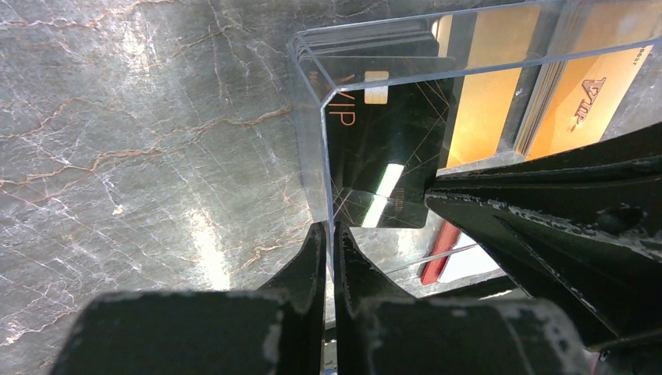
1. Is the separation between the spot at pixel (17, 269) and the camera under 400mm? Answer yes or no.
Yes
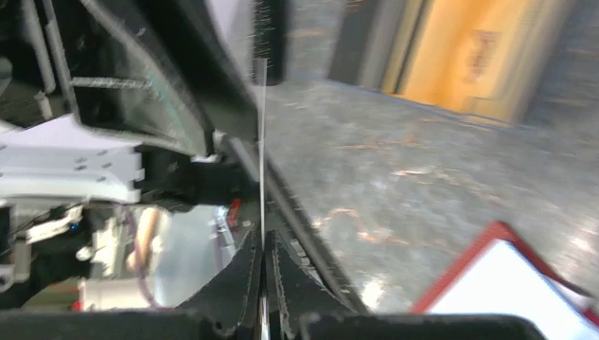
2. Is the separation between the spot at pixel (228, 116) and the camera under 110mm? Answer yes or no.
No
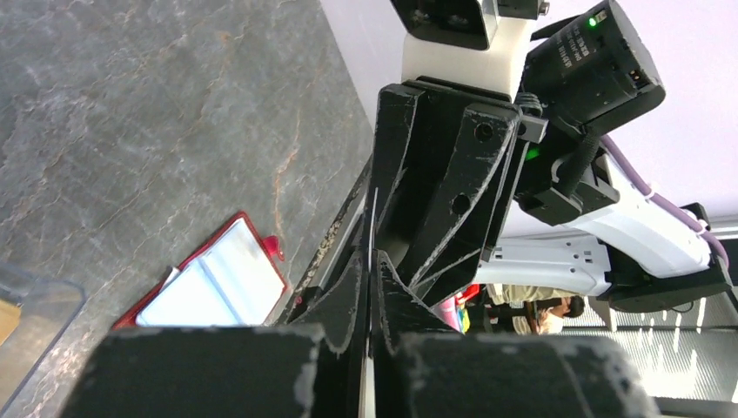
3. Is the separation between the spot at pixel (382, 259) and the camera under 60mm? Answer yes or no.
No
